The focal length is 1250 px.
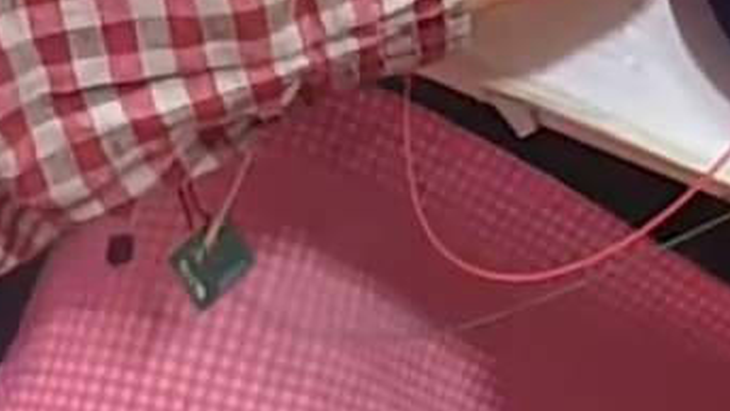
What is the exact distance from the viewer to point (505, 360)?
528mm

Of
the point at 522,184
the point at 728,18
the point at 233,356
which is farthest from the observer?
the point at 522,184

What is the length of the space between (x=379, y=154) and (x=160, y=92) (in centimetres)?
27.1

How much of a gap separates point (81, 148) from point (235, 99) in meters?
0.028

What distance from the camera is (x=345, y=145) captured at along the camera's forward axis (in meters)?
0.474

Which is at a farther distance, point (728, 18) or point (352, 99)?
point (352, 99)

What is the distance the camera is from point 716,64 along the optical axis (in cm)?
30.6

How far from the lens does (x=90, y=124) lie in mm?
213

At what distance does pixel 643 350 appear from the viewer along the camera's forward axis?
53.9cm

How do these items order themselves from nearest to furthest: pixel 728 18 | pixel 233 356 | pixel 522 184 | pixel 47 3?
pixel 47 3, pixel 728 18, pixel 233 356, pixel 522 184

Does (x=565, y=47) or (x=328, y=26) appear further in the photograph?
(x=565, y=47)

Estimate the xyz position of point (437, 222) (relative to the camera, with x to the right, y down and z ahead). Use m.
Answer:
(0.028, 0.007, 0.499)

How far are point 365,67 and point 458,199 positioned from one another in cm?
27.7

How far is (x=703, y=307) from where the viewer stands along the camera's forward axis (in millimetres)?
539

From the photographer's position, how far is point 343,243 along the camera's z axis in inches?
19.00

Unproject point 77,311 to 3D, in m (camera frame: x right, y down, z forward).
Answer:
(-0.105, 0.039, 0.451)

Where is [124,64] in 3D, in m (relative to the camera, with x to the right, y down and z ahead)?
(-0.041, -0.024, 0.210)

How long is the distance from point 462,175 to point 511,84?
0.663 ft

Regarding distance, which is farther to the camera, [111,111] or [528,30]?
[528,30]

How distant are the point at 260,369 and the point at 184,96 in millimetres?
246

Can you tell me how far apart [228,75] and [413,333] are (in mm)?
297

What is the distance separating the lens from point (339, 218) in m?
0.479

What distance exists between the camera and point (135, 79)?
21.2 centimetres
